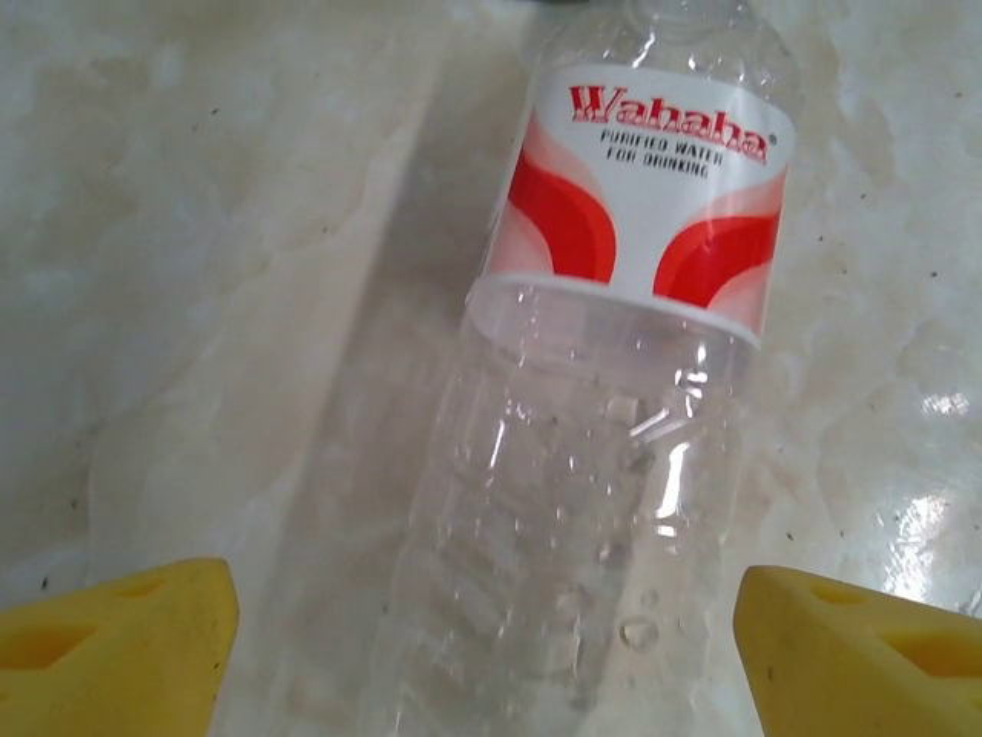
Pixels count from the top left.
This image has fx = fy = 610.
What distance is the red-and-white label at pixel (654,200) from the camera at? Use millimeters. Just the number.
111
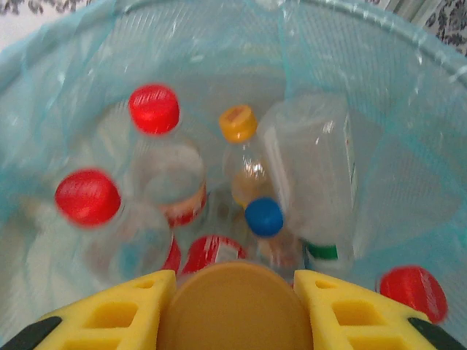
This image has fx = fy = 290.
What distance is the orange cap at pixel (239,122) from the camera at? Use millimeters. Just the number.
235
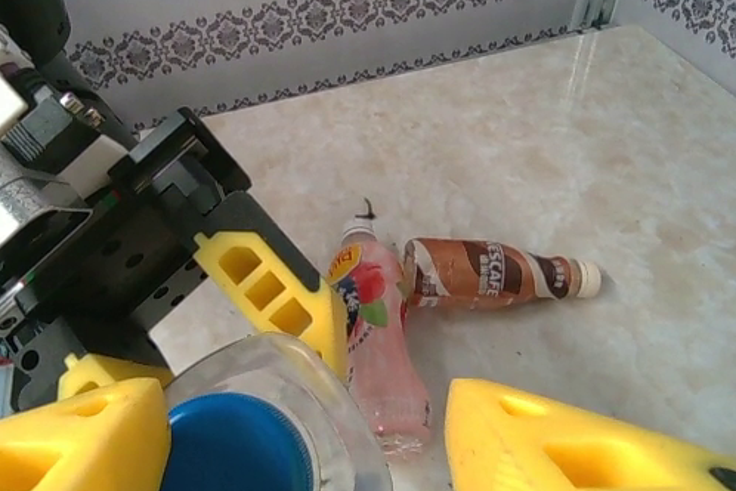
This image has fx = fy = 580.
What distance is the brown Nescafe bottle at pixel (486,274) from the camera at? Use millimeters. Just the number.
477
